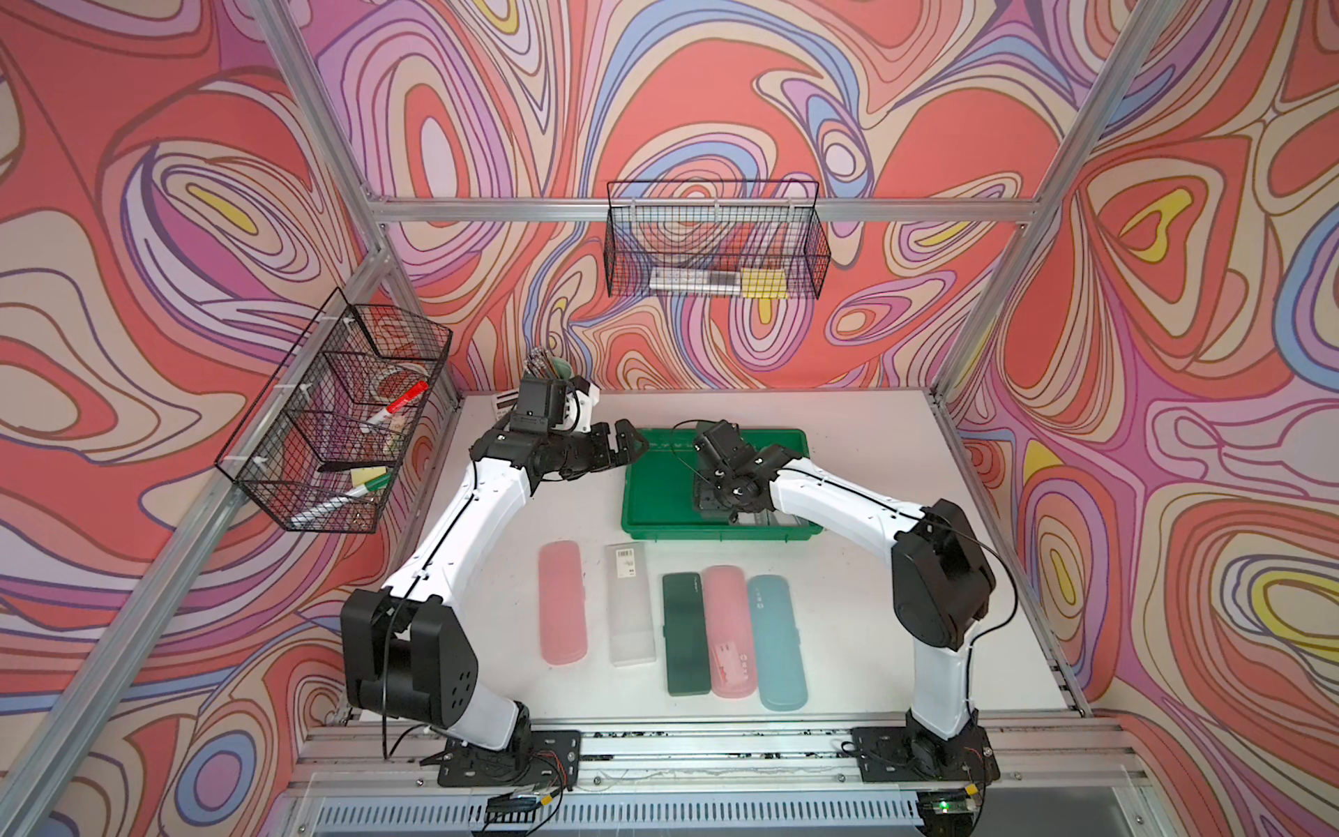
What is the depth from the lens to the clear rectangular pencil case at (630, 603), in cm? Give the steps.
Edges: (625, 541), (635, 665)
Actual span ≈ 21.3 cm
Apparent span = √((635 − 625)² + (665 − 541)²) = 124 px
Focal length ≈ 510 px
Depth = focal length × actual span / apparent span = 510 × 21.3 / 124 = 87.6 cm
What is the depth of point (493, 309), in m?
1.09
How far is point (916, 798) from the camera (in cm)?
72.4
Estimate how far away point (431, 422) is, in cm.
118.3
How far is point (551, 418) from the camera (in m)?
0.66
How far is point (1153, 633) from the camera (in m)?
0.71
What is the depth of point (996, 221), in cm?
95.4
